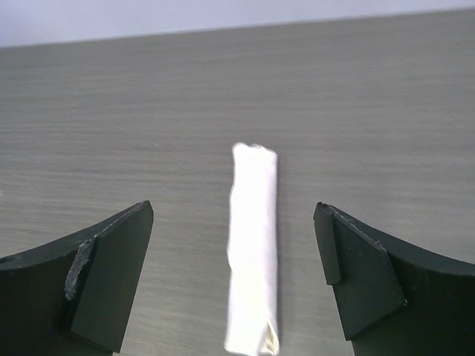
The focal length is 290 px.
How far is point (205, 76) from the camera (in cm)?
49.8
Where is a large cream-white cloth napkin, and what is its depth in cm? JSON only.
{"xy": [253, 334], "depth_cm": 28.4}
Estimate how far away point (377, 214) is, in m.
0.344
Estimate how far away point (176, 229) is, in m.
0.391
